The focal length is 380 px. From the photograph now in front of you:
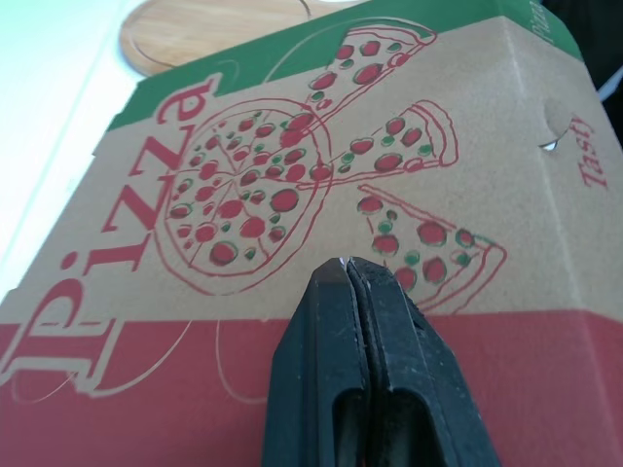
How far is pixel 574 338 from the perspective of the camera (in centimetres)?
8.0

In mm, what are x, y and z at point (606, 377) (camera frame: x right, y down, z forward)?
(59, 28, 74)

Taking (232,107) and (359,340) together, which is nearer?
(359,340)

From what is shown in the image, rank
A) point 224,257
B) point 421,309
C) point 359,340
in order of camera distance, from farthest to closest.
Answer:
point 224,257, point 421,309, point 359,340

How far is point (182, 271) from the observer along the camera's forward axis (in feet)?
0.444

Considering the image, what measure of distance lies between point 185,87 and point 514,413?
204mm

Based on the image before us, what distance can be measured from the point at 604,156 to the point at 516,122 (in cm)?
3.0

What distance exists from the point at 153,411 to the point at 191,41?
1.209 feet

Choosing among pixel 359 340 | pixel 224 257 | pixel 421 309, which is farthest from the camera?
pixel 224 257

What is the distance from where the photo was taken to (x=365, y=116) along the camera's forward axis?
137mm

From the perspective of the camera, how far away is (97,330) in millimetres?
136

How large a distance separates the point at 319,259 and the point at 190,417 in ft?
0.185

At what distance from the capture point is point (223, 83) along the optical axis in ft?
0.625

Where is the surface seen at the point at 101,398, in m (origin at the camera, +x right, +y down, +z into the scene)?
(-0.066, 0.051, 0.119)

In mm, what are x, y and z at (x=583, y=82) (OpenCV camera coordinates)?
(99, -56, 137)

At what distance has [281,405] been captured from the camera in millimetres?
60

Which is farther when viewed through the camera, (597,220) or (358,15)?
(358,15)

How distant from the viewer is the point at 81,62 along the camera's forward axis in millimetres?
396

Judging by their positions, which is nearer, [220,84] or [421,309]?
[421,309]

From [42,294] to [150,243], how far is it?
0.054 meters

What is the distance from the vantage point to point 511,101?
117 mm

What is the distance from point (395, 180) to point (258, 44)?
12.6 centimetres

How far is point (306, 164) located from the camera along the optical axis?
0.452 ft
